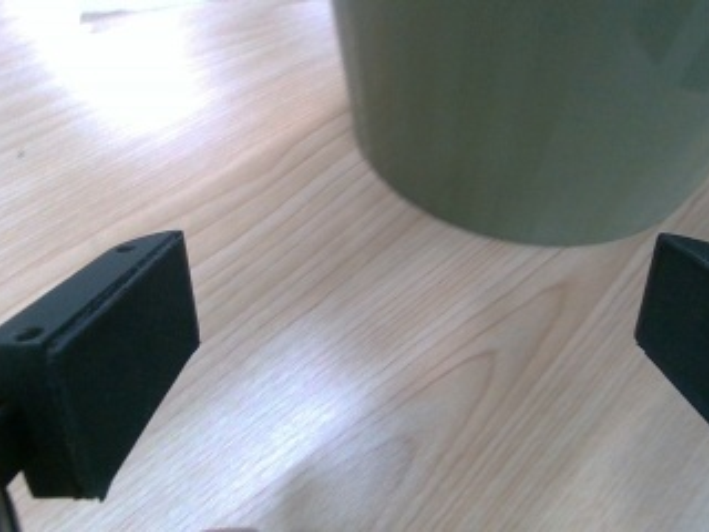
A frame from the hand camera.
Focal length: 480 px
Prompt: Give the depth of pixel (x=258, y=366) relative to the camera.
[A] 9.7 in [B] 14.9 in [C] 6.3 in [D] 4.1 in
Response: C

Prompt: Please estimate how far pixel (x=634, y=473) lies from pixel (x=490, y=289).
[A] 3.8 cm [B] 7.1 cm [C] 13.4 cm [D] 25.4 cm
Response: B

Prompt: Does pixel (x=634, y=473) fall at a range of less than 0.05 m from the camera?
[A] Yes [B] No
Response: B

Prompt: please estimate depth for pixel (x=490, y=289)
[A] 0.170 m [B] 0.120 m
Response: A

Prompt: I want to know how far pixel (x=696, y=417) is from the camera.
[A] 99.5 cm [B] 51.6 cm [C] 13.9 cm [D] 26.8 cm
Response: C

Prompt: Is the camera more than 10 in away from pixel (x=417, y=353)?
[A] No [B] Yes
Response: A

